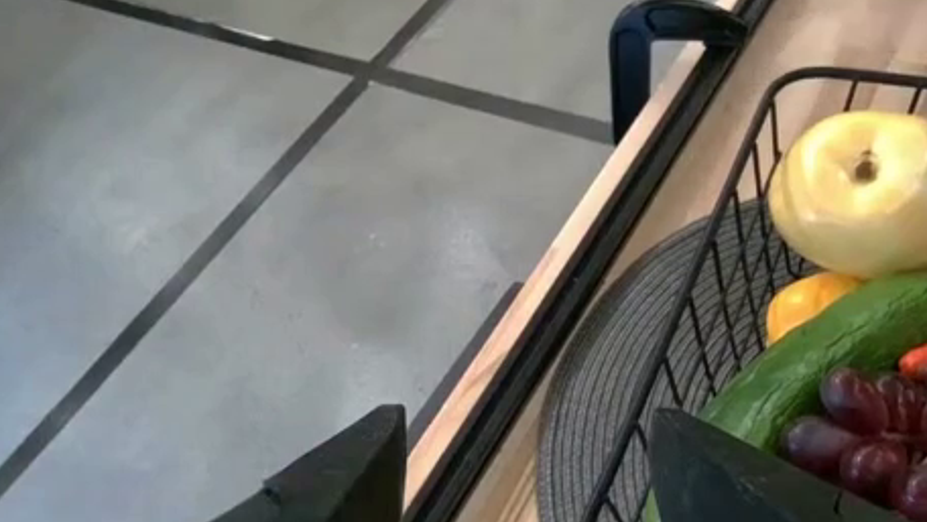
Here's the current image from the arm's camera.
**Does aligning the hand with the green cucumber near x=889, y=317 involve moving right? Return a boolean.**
true

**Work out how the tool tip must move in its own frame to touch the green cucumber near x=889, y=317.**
14.5 cm to the right, 2.7 cm down and 13.8 cm forward

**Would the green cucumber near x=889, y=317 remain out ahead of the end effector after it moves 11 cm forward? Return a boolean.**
true

